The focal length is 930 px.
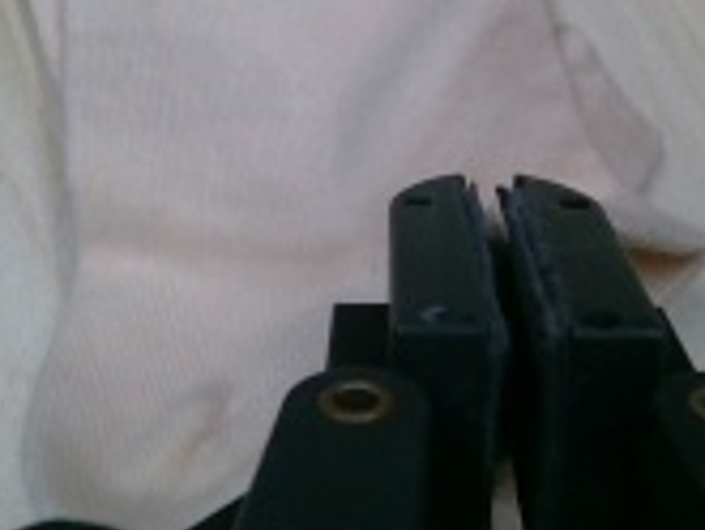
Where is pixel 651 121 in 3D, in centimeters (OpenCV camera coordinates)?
(5.1, -2.5, 15.6)

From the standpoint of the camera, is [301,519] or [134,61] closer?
[301,519]

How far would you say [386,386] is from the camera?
7.2 cm

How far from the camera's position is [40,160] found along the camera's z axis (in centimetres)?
15.0

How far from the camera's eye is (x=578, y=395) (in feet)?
0.241

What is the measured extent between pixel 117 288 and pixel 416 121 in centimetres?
5.0

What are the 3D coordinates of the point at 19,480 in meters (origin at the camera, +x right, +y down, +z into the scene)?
(-0.044, 0.028, 0.129)

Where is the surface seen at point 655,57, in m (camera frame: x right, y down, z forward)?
(0.054, -0.037, 0.160)

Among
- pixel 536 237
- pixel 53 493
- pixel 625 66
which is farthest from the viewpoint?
pixel 625 66

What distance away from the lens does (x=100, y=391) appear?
0.394 feet

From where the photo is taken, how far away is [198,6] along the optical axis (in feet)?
0.519

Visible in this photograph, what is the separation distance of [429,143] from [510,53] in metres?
0.023

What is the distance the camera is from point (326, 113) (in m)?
0.143

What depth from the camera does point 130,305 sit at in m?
0.127

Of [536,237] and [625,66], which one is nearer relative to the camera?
[536,237]

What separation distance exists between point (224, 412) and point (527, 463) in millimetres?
46

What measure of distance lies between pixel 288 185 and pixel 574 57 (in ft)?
0.180

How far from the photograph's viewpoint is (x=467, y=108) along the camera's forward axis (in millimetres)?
143

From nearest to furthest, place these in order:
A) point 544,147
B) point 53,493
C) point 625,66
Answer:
point 53,493
point 544,147
point 625,66

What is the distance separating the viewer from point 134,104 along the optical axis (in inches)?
5.76

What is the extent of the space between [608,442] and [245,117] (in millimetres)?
87
